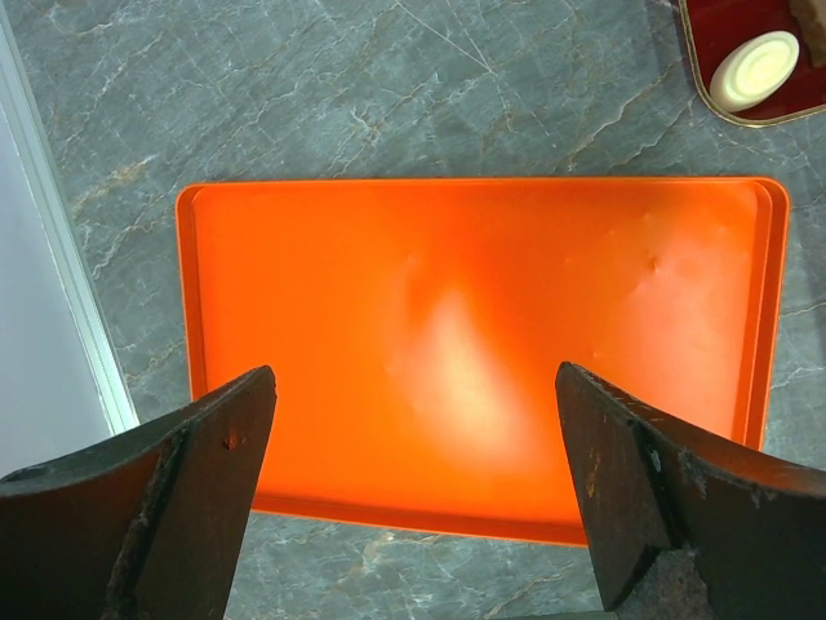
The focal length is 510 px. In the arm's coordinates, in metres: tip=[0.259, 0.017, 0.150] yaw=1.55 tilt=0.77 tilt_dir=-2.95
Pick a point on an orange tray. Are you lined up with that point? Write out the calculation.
Orange tray: pixel (414, 310)
Where the gripper would land if lowered straight down: (466, 312)
Gap right in the image: about -0.029 m
Gap up in the image: about 0.000 m
Image right, in the arm's axes = (cos(yaw), sin(yaw)) = (cos(1.55), sin(1.55)) = (0.021, 1.000)
Image up, in the arm's axes = (-sin(yaw), cos(yaw)) = (-1.000, 0.021)
Move = gap right * image right + gap up * image up = -0.029 * (0.021, 1.000) + 0.000 * (-1.000, 0.021) = (-0.001, -0.029) m
Target = tip + move = (0.259, 0.017) + (-0.001, -0.029) = (0.258, -0.012) m
Distance to move = sqrt((-0.001)^2 + (-0.029)^2) = 0.029 m
Lined up (within 0.02 m)? 0.029 >= 0.02, so no
